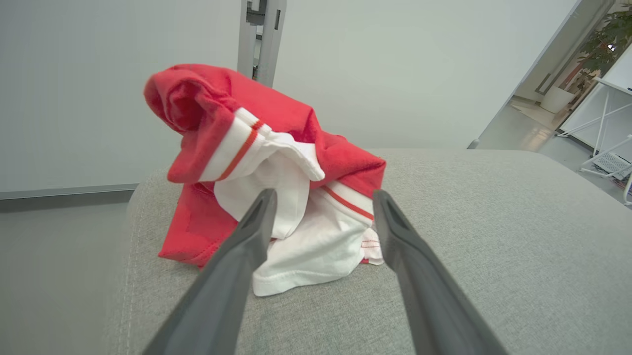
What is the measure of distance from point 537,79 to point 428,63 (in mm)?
4014

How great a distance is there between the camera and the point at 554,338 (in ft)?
0.676

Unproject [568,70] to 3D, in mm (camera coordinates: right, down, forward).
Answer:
(3440, -1448, 3092)

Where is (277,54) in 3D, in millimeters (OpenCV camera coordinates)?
(-85, -270, 530)

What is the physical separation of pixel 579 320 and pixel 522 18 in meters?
0.887

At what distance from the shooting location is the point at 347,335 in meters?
0.174

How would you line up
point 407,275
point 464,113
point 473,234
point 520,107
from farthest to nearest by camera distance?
point 520,107, point 464,113, point 473,234, point 407,275

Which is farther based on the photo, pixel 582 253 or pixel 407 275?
pixel 582 253

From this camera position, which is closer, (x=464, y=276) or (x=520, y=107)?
(x=464, y=276)

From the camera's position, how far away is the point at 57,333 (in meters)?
0.386

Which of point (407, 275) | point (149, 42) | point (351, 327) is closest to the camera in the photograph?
point (407, 275)

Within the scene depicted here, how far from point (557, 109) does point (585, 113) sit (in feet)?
3.036

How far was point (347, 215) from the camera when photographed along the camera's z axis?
0.164 m

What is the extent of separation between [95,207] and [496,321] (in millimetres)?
810

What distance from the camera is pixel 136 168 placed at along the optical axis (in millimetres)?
567

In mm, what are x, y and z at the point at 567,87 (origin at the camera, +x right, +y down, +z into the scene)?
(3480, -1241, 3163)

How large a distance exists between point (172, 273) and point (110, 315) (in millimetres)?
59

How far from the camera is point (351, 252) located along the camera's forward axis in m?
0.184

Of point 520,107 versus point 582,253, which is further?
point 520,107

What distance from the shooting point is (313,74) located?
0.589m

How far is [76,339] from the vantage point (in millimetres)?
388

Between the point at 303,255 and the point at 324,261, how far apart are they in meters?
0.019

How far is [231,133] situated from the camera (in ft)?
0.355
